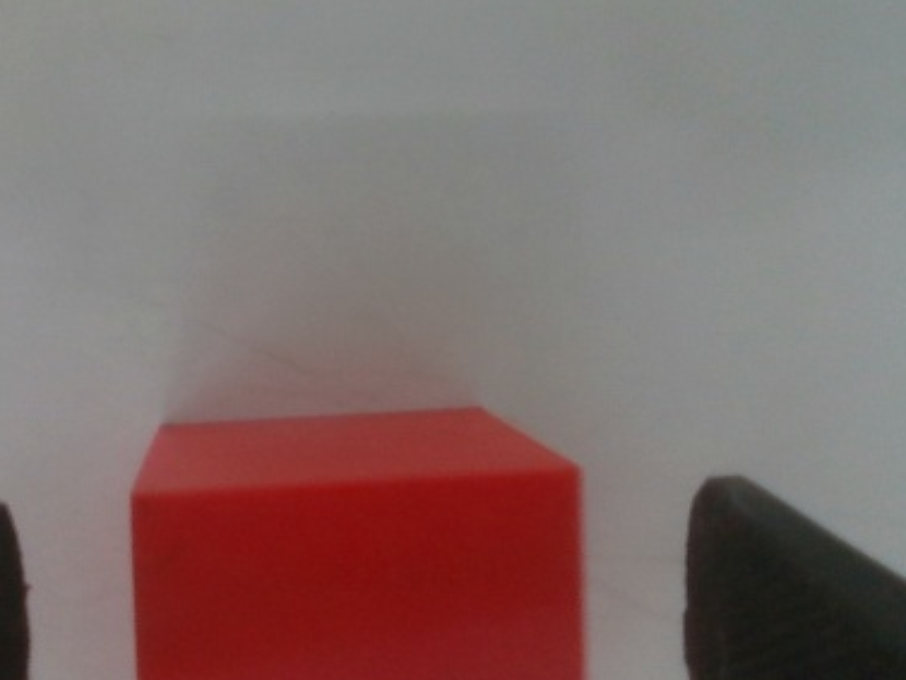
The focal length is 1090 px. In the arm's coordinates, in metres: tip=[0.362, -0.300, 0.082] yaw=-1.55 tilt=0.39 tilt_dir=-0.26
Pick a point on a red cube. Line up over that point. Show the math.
Red cube: at (359, 539)
Where the gripper would land: (380, 561)
Offset right in the picture ≈ -0.002 m
Offset up in the picture ≈ 0.003 m
Picture right, in the arm's axes = (cos(yaw), sin(yaw)) = (cos(-1.55), sin(-1.55)) = (0.021, -1.000)
Picture up, in the arm's axes = (-sin(yaw), cos(yaw)) = (1.000, 0.021)
Move = offset right * picture right + offset up * picture up = -0.002 * (0.021, -1.000) + 0.003 * (1.000, 0.021) = (0.003, 0.002) m
New position = tip + move = (0.362, -0.300) + (0.003, 0.002) = (0.365, -0.298) m
Length of the move = sqrt(0.003^2 + 0.002^2) = 0.004 m
Lined up before moving (within 0.02 m)? 0.004 < 0.02, so yes
